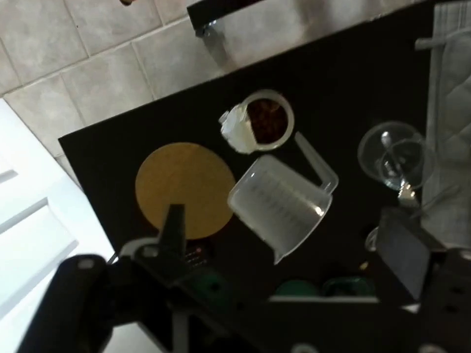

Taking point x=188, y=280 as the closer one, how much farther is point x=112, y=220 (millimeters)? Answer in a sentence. The camera's distance to point x=112, y=220 is greater than its distance to point x=188, y=280 by 578 millimeters.
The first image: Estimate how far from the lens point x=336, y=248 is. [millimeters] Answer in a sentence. Along the camera's viewing axis, point x=336, y=248 is 653 millimeters out.
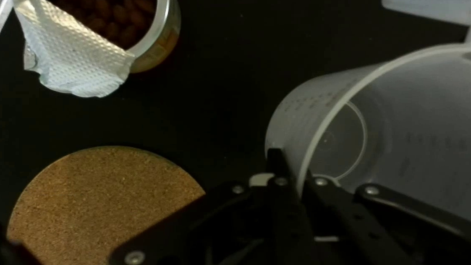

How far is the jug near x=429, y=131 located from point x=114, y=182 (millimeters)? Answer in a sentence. distance from the jug near x=429, y=131 to point x=114, y=182 is roughly 234 millimeters
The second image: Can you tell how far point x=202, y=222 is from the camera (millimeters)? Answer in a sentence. Point x=202, y=222 lies at roughly 100 millimeters from the camera.
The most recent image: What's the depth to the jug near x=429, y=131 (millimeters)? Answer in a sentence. The jug near x=429, y=131 appears at a camera distance of 193 millimeters.
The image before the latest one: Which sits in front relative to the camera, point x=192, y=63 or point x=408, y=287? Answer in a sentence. Looking at point x=192, y=63 and point x=408, y=287, the camera sits closer to point x=408, y=287.
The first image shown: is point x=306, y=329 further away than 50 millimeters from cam yes
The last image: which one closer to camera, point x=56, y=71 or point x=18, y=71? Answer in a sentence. In the comparison between point x=56, y=71 and point x=18, y=71, the closer to the camera is point x=56, y=71.
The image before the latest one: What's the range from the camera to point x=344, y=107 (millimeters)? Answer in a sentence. The range from the camera to point x=344, y=107 is 571 millimeters.
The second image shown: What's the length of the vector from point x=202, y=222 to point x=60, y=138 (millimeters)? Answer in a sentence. Measured point to point, point x=202, y=222 and point x=60, y=138 are 206 millimeters apart.
